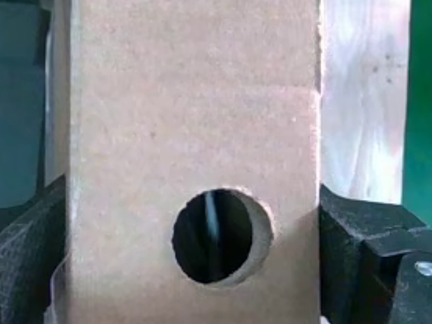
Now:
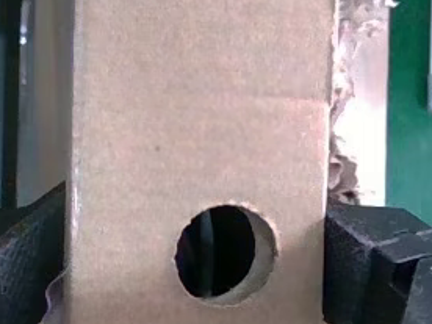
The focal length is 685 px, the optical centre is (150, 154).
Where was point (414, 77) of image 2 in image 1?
out of view
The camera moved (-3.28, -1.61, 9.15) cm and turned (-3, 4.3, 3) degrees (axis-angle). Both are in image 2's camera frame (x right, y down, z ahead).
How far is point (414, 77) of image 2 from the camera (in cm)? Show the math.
In image 1: out of view, so can't triangulate
Estimated depth ≈ 108.7 cm
